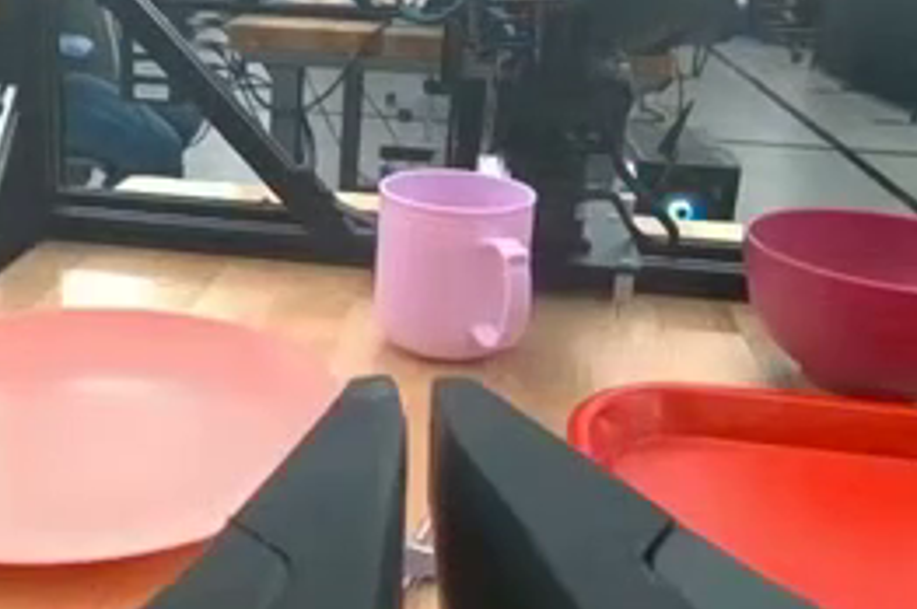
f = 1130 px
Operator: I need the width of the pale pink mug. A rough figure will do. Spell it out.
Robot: Three inches
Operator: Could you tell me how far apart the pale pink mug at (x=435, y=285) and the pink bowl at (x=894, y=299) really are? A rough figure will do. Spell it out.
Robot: Nine inches
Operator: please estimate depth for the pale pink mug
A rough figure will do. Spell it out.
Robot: Twenty-four inches
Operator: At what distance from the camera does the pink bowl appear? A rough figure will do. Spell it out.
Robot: Twenty-two inches
